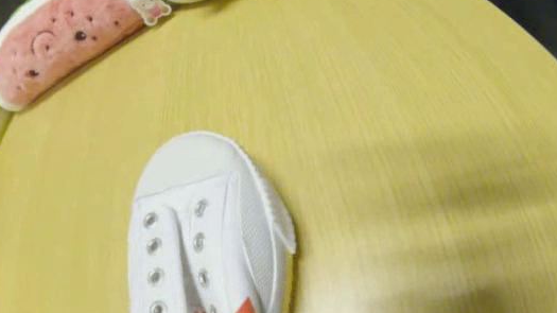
The pale wood-grain worktop located at (448, 163) from the spot at (276, 274), distance (metres)?

0.111

At what distance from the camera does the pale wood-grain worktop located at (448, 163) appear (metres)?

0.168

how far is it the spot at (90, 266) to the spot at (318, 201)
(Unit: metres)

0.181

Can you tell me whether the spot at (353, 47) or the spot at (37, 157) is closer to the camera?

spot at (353, 47)

Measure the spot at (107, 240) to the spot at (353, 47), straight line. (Unit: metres)

0.251

